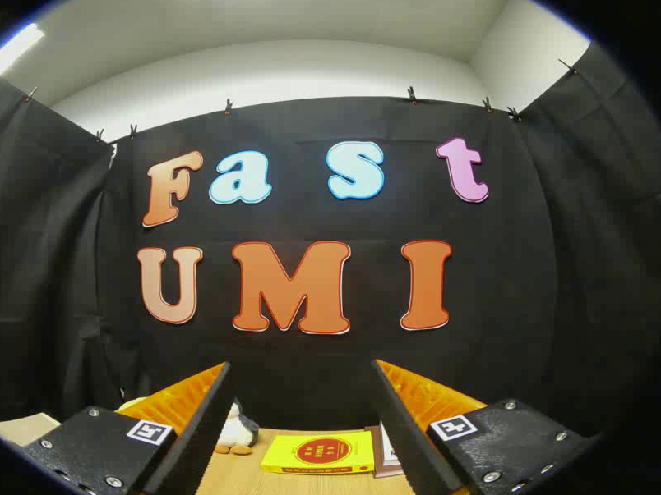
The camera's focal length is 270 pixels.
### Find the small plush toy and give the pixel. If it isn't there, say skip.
(236, 435)

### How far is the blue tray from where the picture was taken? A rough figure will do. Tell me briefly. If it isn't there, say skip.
skip

